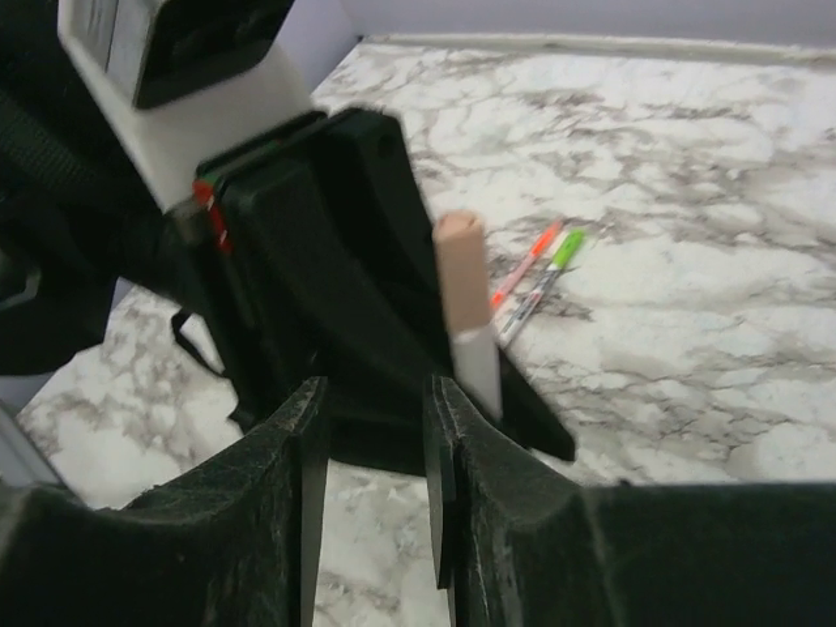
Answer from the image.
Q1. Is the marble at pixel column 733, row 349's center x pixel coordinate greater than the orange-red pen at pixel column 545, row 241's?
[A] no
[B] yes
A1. B

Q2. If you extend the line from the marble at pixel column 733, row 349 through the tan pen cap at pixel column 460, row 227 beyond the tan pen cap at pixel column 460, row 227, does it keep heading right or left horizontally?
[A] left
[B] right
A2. A

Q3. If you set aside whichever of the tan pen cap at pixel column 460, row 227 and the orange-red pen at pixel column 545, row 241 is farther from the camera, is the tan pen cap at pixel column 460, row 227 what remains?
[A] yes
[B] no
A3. A

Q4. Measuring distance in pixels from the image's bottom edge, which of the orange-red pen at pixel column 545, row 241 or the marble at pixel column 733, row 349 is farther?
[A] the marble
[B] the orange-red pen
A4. B

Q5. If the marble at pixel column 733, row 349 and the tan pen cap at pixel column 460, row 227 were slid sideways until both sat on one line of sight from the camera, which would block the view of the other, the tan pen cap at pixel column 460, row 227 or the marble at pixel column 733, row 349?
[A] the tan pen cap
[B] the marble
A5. A

